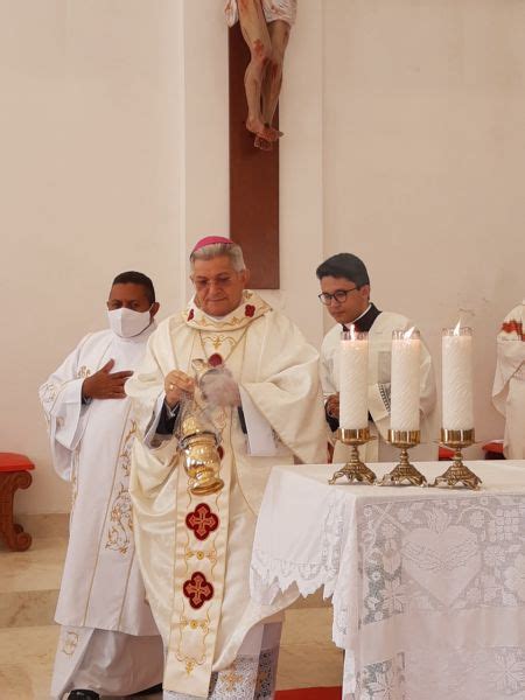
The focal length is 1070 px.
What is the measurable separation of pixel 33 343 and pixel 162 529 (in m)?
3.53

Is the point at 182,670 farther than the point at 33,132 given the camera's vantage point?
No

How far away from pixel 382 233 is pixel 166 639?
464 centimetres

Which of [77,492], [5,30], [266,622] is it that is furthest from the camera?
[5,30]

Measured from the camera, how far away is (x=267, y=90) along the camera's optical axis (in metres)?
7.36

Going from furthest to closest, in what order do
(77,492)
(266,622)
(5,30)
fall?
1. (5,30)
2. (77,492)
3. (266,622)

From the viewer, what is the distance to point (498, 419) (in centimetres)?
820

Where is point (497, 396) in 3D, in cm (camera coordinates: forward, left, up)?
(781, -172, -34)

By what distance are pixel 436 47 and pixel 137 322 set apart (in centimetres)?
427

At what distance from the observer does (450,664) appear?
2840 millimetres

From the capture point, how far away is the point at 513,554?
287 cm

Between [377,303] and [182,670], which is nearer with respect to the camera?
[182,670]

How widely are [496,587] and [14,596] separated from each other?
11.6ft

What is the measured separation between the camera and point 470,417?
2.96 m

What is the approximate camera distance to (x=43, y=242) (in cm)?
731

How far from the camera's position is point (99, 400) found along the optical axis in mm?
4801

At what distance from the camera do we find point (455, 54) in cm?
806

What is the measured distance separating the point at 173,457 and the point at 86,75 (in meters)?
4.19

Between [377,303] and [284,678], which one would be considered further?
[377,303]

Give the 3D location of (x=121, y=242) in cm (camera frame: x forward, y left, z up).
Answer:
(746, 98, 75)

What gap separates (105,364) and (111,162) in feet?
9.65

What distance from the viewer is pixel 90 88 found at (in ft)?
24.3

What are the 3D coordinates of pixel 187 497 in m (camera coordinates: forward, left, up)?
(4.00, 0.28, -0.55)
